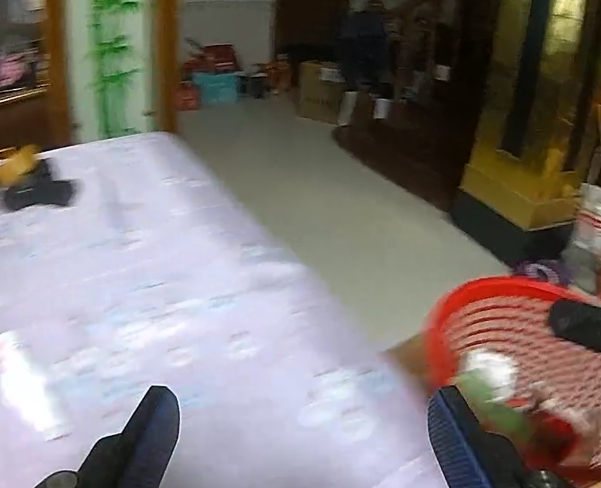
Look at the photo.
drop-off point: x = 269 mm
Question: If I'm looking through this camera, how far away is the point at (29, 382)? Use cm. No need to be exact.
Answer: 26 cm

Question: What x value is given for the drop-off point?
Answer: The drop-off point's x value is 269 mm.

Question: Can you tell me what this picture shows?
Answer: A blurry indoor view shows a table with a pale purple floral cover, a red plastic basket holding assorted items beside it, and a tiled floor leading to boxes and other clutter in the background.

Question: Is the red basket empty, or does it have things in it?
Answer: It has things in it

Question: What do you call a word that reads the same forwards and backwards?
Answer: It is called a palindrome.

